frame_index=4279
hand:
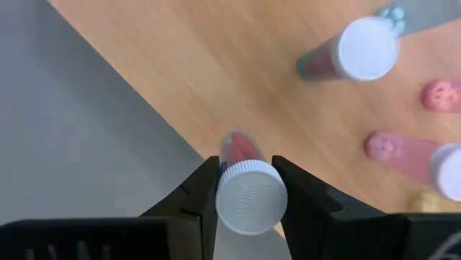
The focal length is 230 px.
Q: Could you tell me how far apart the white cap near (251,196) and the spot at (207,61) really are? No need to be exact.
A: 106 millimeters
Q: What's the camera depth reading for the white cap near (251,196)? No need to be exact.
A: 81 millimeters or so.
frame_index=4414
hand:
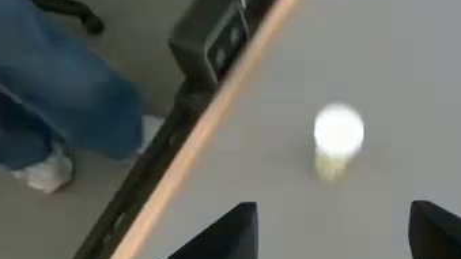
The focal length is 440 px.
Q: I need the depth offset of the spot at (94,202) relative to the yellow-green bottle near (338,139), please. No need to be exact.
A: About 936 millimeters.
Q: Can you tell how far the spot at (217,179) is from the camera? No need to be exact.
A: That's 290 millimeters.
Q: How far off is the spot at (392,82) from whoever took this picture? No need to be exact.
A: The camera is 300 millimeters from the spot at (392,82).
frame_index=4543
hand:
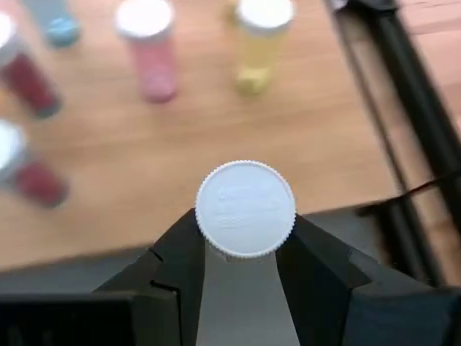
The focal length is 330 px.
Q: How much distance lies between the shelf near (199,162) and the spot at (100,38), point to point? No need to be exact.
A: My estimate is 116 millimeters.
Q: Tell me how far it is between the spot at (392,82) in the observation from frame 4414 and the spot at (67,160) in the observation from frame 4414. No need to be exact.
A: I'd say 975 millimeters.
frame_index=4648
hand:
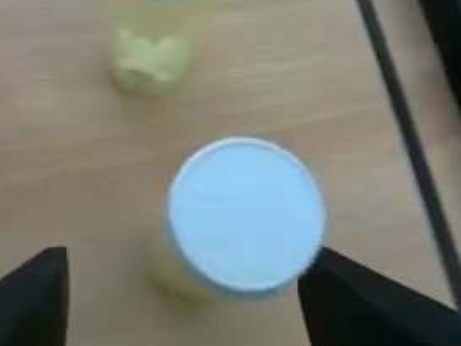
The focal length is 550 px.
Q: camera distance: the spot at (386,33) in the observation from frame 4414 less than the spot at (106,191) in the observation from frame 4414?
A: yes
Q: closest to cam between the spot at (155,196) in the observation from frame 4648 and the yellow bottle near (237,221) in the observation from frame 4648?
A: The yellow bottle near (237,221) in the observation from frame 4648 is closer.
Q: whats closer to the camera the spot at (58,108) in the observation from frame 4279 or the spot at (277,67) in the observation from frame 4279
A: The spot at (277,67) in the observation from frame 4279 is nearer the lens.
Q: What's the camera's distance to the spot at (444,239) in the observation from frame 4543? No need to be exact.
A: Estimated at 227 millimeters.
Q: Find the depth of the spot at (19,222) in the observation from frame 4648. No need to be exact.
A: I'd estimate 143 millimeters.
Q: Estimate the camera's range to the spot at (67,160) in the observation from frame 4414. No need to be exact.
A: The depth is 1132 millimeters.
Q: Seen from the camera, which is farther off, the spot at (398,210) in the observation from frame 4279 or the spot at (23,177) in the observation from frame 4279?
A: I think the spot at (23,177) in the observation from frame 4279.
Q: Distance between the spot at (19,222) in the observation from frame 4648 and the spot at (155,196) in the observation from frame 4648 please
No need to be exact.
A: About 38 millimeters.
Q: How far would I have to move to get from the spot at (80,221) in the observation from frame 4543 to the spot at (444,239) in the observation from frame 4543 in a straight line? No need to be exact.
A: About 235 millimeters, straight-line.
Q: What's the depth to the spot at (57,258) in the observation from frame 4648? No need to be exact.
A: I'd say 97 millimeters.
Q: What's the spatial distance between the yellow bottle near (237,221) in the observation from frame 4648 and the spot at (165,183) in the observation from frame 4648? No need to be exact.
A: 68 millimeters or so.
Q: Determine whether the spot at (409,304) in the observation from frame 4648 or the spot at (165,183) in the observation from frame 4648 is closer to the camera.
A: The spot at (409,304) in the observation from frame 4648 is the nearer one.
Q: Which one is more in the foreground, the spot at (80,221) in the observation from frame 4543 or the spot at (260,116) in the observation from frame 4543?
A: The spot at (80,221) in the observation from frame 4543 is the nearer one.
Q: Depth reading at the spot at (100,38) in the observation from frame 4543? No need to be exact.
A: Around 221 millimeters.
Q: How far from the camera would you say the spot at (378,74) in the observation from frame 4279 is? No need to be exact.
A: Looks like 99 millimeters.
